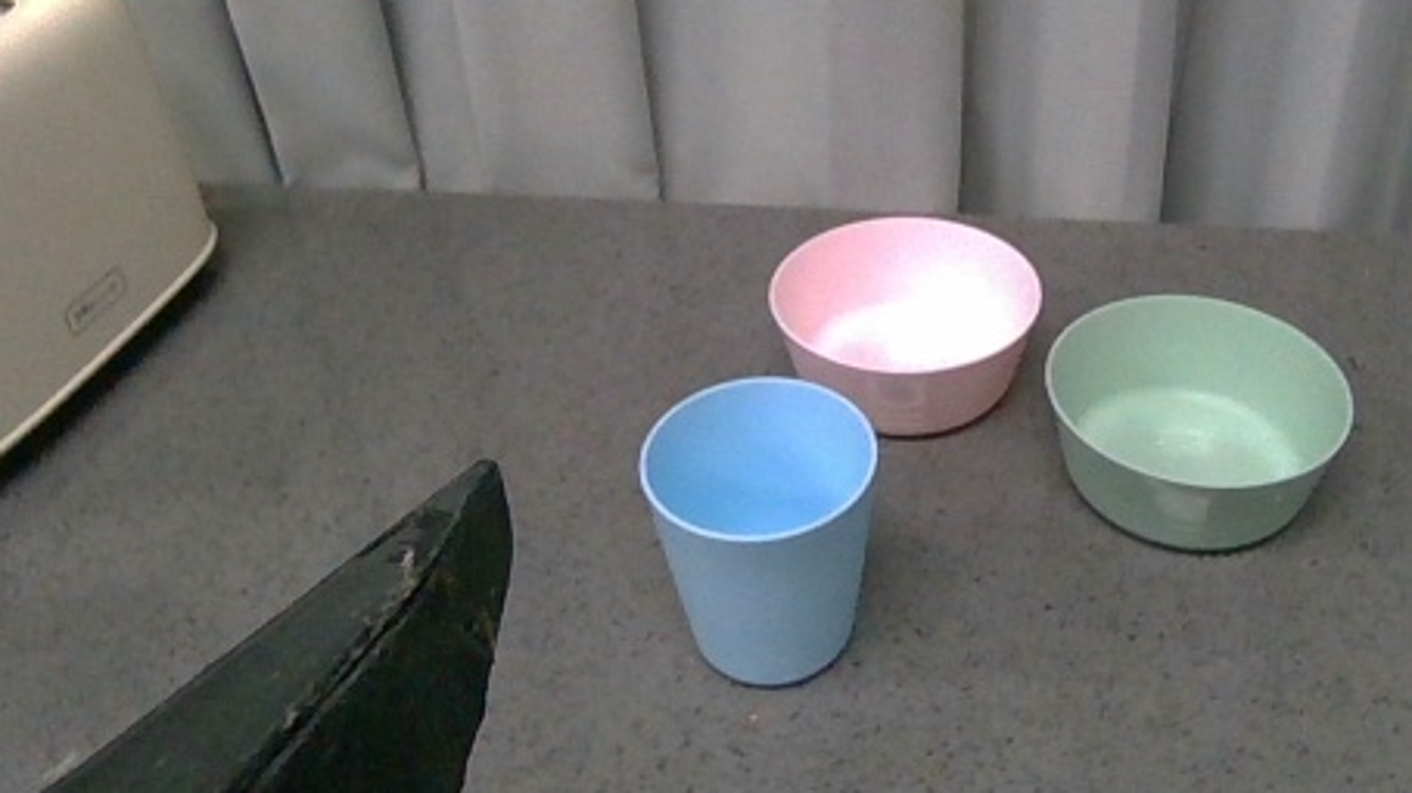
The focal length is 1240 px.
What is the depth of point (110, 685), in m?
0.427
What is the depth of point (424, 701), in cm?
8.4
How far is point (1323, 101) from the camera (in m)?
0.663
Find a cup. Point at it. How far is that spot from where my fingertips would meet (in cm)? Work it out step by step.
Where the fingertips would meet: pixel (988, 495), depth ≈ 10.0 cm
Cup: pixel (760, 464), depth ≈ 45.0 cm
Ahead = object depth − fingertip depth = 45.0 − 10.0 = 35.0 cm
Right of the fingertips ≈ -5.5 cm
Down from the fingertips ≈ 6.8 cm
Straight-line distance = √(ahead² + right² + down²) = √(35.0² + (-5.5)² + 6.8²) = 36.1 cm
